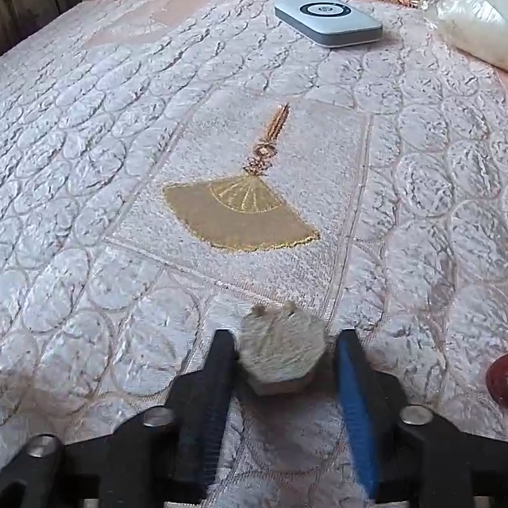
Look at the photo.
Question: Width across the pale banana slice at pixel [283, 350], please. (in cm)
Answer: Maybe 2.6 cm.

